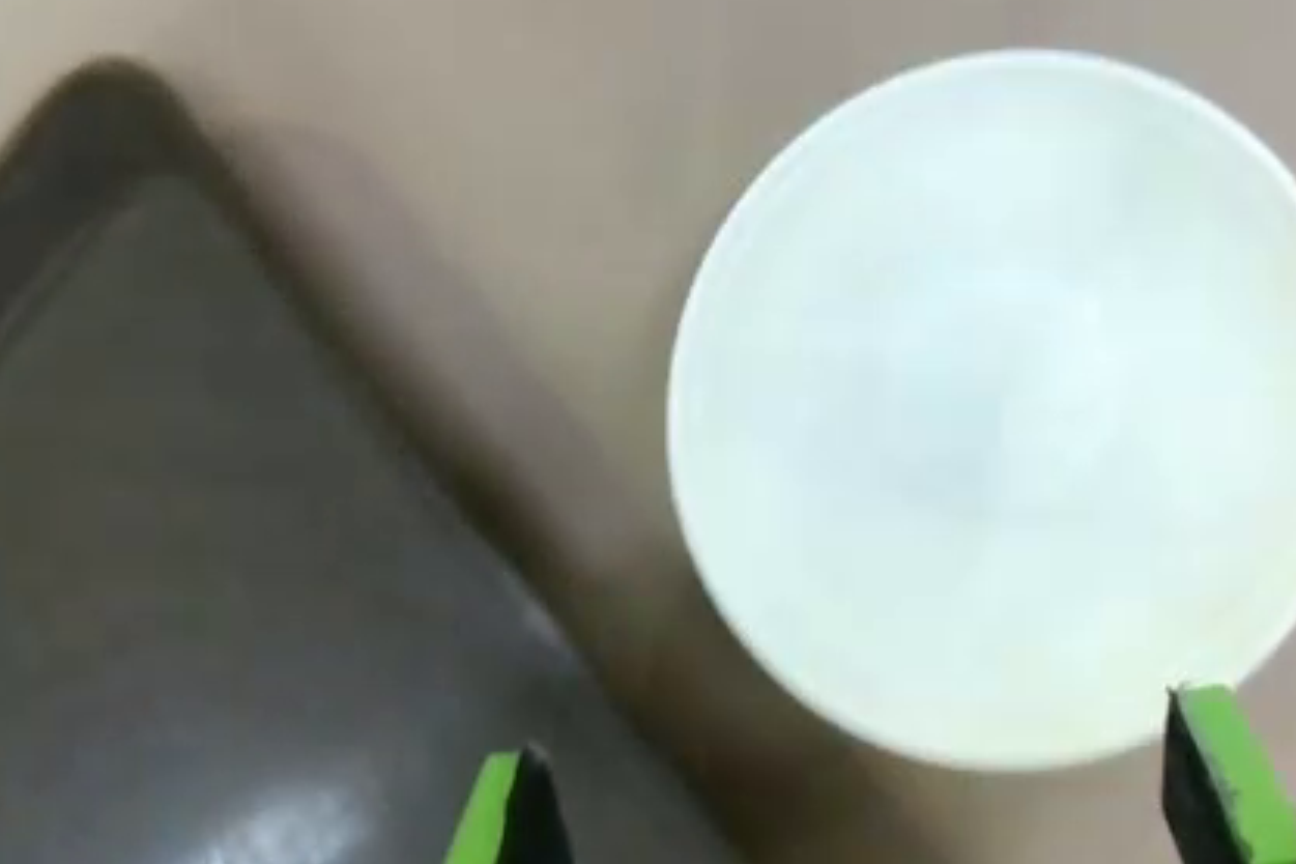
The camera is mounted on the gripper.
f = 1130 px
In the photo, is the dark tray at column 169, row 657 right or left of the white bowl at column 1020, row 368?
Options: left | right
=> left
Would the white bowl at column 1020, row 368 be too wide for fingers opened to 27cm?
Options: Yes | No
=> No
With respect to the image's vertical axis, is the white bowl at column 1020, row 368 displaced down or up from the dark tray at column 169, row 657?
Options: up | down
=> up
